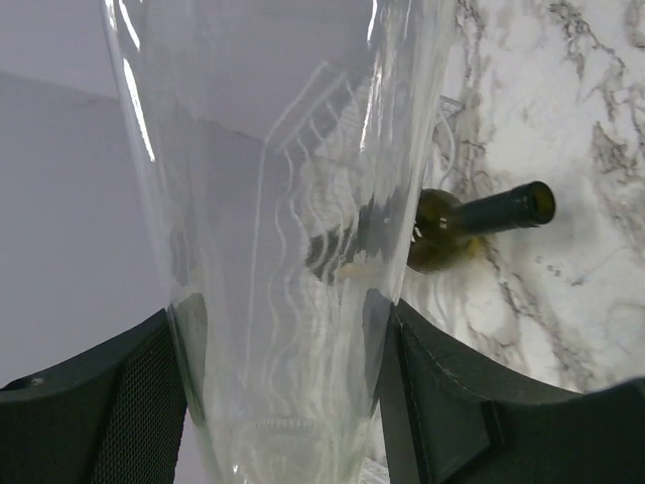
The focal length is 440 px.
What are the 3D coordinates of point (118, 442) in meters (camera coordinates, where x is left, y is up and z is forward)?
(0.036, -0.036, 0.076)

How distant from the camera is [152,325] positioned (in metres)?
0.108

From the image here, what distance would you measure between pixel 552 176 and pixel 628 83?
0.242 feet

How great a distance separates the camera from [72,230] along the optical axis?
25.10 inches

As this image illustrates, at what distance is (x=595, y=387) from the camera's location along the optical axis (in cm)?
27.4

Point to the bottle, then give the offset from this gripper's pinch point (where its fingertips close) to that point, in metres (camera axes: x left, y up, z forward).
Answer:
[437, 234], offset (-0.104, 0.027, 0.205)

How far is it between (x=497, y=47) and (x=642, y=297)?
261 mm

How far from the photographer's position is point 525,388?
71 mm

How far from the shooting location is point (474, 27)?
0.445 meters

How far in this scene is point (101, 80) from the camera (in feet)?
2.338

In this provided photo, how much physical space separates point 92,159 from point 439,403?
752mm

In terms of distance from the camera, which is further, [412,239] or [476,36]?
[476,36]

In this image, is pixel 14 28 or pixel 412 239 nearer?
pixel 412 239

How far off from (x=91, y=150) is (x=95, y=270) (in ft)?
0.679

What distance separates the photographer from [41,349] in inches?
22.21

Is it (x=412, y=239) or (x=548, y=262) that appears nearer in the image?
(x=548, y=262)

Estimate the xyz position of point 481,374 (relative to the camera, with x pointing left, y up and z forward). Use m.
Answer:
(-0.029, -0.024, 0.081)

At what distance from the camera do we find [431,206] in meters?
0.359
